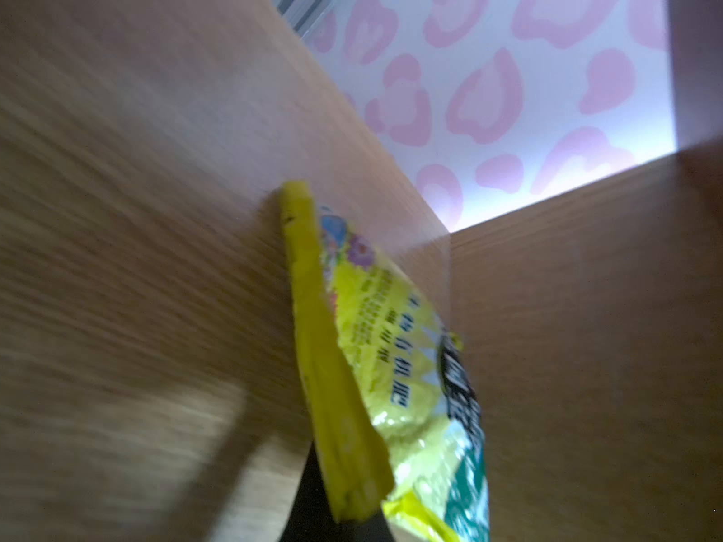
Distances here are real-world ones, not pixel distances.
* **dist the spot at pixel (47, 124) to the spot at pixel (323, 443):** 3.7 inches
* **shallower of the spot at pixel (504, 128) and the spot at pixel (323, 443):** The spot at pixel (323, 443)
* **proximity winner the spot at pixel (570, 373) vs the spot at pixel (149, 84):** The spot at pixel (149, 84)
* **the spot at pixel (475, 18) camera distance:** 10.2 inches
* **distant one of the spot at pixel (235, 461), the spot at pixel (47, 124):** The spot at pixel (235, 461)
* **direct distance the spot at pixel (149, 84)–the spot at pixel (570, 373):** 8.9 inches
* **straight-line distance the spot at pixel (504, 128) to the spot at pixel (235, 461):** 11.7 inches
